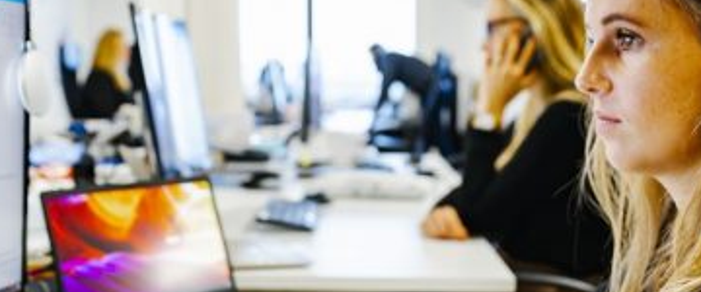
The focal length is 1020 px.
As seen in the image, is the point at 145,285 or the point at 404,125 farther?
the point at 404,125

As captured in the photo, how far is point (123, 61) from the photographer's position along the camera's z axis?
6.03 m

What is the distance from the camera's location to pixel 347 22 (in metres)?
9.58

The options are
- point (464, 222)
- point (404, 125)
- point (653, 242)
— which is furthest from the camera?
point (404, 125)

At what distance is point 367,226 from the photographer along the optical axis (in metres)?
2.23

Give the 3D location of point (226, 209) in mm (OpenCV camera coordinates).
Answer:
(-298, 152, 2432)

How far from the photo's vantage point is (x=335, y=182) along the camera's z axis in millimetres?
2758

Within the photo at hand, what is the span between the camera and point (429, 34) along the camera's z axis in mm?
9355

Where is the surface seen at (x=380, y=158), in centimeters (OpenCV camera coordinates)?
(12, 5, 397)

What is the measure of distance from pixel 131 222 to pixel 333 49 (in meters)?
8.27

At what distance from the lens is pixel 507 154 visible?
8.06ft

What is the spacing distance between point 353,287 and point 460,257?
28 centimetres

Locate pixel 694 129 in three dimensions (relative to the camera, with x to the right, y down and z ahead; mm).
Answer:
(292, -14, 873)

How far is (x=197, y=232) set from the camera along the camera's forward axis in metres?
1.49

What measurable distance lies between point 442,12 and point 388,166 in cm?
585

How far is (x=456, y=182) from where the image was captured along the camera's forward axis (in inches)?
130

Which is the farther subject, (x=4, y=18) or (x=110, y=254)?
(x=110, y=254)

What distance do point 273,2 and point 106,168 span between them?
7.15 m

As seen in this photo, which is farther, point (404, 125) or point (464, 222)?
point (404, 125)

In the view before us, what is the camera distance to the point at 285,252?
6.04 ft

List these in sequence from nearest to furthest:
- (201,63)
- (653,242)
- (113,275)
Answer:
(653,242)
(113,275)
(201,63)

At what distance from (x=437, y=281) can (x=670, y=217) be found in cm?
67

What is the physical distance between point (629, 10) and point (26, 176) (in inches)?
28.0
